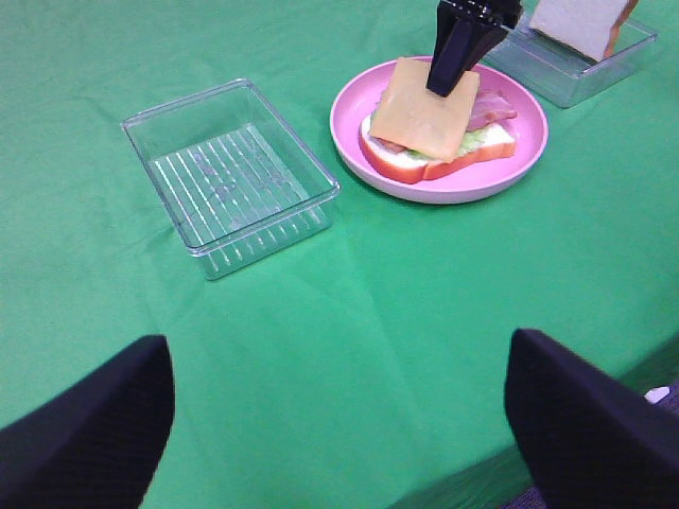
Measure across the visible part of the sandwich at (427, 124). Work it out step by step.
Real size ≈ 14.0 cm
Edge pixels: (373, 113), (516, 144)
Size in pixels = √((516 - 373)² + (144 - 113)²) = 146 px
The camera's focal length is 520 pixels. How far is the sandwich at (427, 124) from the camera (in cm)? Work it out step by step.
Distance from the camera = focal length × real size / size in pixels = 520 × 14.0 / 146 = 49.9 cm
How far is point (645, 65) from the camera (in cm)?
61.8
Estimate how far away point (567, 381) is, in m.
0.094
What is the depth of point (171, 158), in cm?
53.2
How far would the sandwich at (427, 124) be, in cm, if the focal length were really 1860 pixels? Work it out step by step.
Distance from the camera = focal length × real size / size in pixels = 1860 × 14.0 / 146 = 178.4 cm
